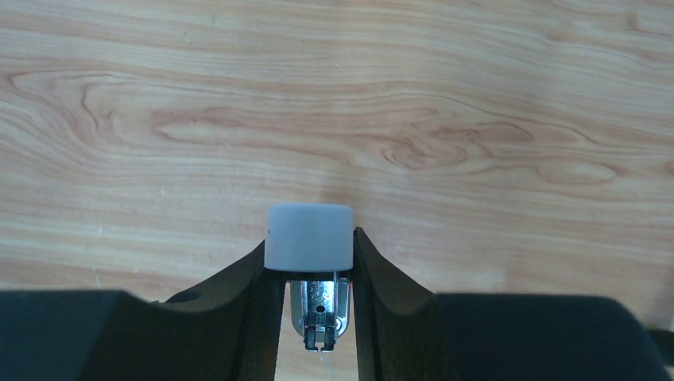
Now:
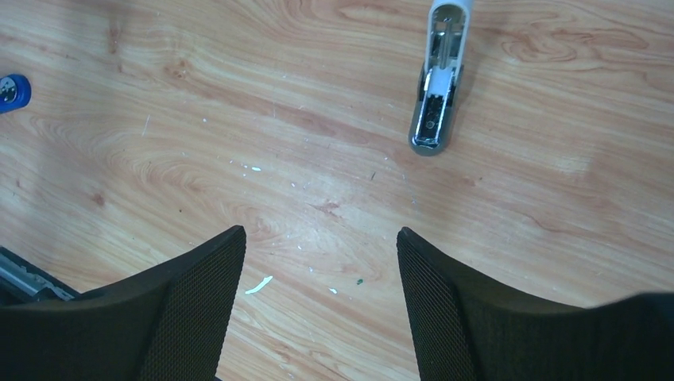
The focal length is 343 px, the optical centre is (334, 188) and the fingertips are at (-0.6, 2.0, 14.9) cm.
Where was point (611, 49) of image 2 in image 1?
[499, 145]
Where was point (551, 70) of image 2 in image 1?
[443, 176]
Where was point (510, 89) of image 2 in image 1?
[404, 203]
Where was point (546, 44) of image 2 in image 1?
[431, 146]
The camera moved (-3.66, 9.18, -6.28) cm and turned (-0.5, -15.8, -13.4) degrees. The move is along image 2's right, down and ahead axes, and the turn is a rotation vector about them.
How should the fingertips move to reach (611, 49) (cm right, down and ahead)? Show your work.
In image 1: (499, 145)
Lens distortion: small
Without the rotation = (499, 145) rotated by (0.5, 15.8, 13.4) degrees = (644, 193)
Parallax in y = 193 - 49 = 144 px
Pixels from centre = 193 - 188 = 5 px
Depth = (focal length × move down - pixels from centre × move ahead) / parallax = (343 × 9.18 - 5 × (-6.28)) / 144 = (3148.74 - (-31.4)) / 144 = 3180.14 / 144 = 22.1 cm
Right of the camera ≈ 18.1 cm
Down from the camera ≈ -9.1 cm
Offset = (right, down, depth) - fingertips = (18.1, -9.1, 22.1) - (-0.6, 2.0, 14.9) = (18.7, -11.1, 7.2) cm
Between the fingers? no
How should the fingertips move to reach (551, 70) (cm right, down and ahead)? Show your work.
In image 1: (443, 176)
Lens distortion: small
Without the rotation = (443, 176) rotated by (0.5, 15.8, 13.4) degrees = (560, 212)
Parallax in y = 212 - 70 = 142 px
Pixels from centre = 212 - 188 = 24 px
Depth = (focal length × move down - pixels from centre × move ahead) / parallax = (343 × 9.18 - 24 × (-6.28)) / 142 = (3148.74 - (-150.72)) / 142 = 3299.46 / 142 = 23.2 cm
Right of the camera ≈ 14.9 cm
Down from the camera ≈ -8.1 cm
Offset = (right, down, depth) - fingertips = (14.9, -8.1, 23.2) - (-0.6, 2.0, 14.9) = (15.5, -10.1, 8.3) cm
Between the fingers? no
